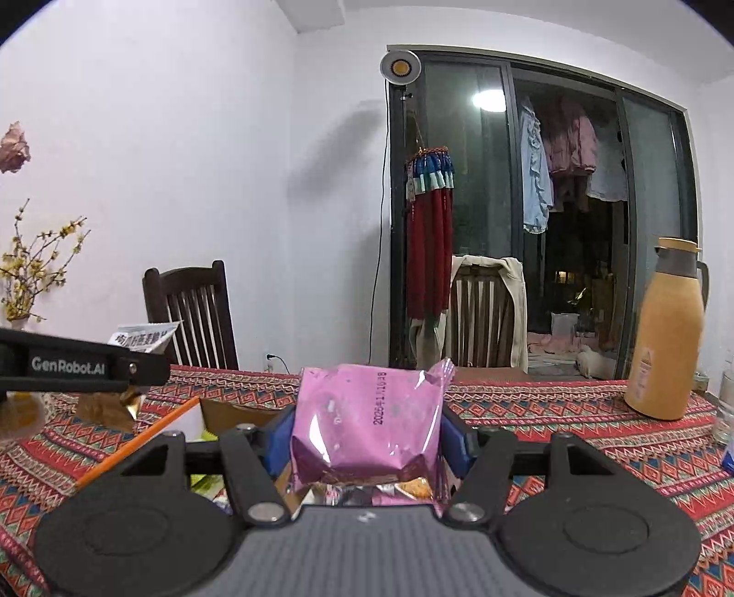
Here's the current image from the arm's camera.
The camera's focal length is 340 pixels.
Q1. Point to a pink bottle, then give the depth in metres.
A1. I can't tell, because I don't see any pink bottle.

Q2. How long would a straight line from the pink snack packet at [367, 427] to the spot at [282, 283] be? Reply in plain English.
A2. Approximately 1.81 m.

